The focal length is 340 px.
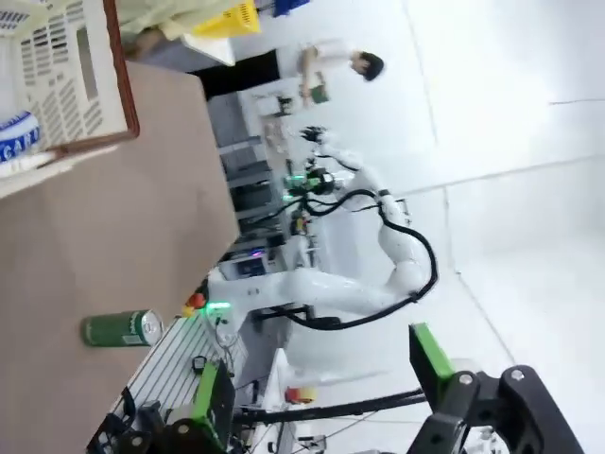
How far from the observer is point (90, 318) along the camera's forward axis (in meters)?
0.509

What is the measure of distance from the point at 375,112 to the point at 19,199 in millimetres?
2994

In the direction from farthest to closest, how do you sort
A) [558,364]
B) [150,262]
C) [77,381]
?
[558,364], [150,262], [77,381]

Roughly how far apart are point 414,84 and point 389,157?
729mm

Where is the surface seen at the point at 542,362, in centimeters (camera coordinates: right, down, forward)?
(165.9, 87.2, 179.8)

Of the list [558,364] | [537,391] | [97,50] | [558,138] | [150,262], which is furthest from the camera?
[558,138]

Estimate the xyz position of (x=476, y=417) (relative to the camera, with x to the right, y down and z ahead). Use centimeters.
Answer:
(5.9, 6.1, 9.1)

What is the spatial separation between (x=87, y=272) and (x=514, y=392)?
618 mm

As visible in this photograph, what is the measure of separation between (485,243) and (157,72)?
3389 millimetres

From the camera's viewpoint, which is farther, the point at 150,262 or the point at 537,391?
the point at 150,262

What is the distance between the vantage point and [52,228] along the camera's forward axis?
0.442 metres

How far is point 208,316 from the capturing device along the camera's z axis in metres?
1.041

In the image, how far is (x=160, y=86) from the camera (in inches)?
33.96

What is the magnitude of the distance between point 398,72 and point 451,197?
129.2 centimetres

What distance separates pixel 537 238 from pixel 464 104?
65.53 inches

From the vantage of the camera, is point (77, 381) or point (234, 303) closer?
point (77, 381)

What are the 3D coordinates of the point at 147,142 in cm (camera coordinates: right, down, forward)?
(-37.8, -23.1, 78.7)

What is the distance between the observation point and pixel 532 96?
8.616 feet

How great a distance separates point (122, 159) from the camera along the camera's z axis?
0.667 metres

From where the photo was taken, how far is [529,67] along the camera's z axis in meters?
2.525

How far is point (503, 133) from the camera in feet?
9.240

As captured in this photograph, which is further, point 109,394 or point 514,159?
point 514,159

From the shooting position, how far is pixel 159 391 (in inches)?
29.02
